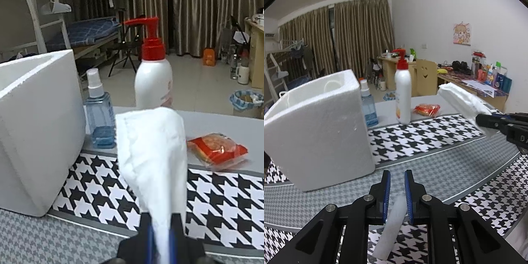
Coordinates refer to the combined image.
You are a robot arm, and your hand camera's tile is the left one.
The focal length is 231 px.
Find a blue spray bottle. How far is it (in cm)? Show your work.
Position in the image: (99, 115)
Opposite edges: (84, 110), (112, 106)
Apparent size = sqrt((112 - 84)^2 + (110 - 106)^2) = 28 px
Actual size ≈ 4.3 cm
Depth = focal length * actual size / apparent size = 231 * 4.3 / 28 = 35.5 cm
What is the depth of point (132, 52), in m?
3.19
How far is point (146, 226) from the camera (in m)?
0.10
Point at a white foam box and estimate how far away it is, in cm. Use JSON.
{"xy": [17, 133], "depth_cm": 19.9}
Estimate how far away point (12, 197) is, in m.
0.24
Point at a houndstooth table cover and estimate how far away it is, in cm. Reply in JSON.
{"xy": [253, 204], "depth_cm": 26.7}
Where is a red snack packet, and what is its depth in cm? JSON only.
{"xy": [218, 149], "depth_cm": 31.7}
